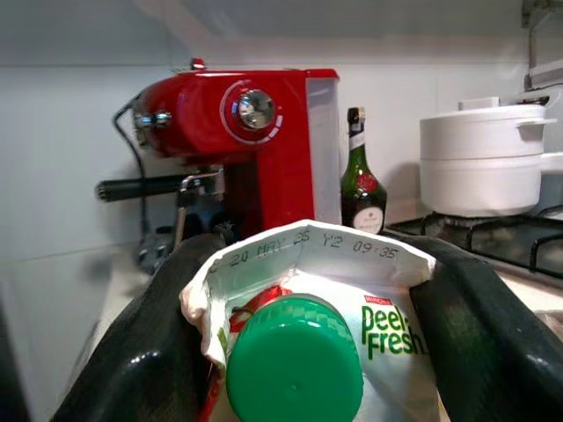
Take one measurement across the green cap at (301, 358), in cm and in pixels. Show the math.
Actual size ~ 2.4 cm
Edge pixels: (229, 358), (358, 358)
Size in pixels = 358 - 229 = 129 px
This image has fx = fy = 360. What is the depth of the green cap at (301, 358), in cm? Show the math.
Distance = focal length * actual size / size in pixels = 360 * 2.4 / 129 = 6.7 cm
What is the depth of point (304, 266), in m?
0.085
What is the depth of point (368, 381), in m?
0.075
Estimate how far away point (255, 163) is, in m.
0.424
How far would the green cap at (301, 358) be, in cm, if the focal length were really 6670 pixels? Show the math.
Distance = focal length * actual size / size in pixels = 6670 * 2.4 / 129 = 124.1 cm
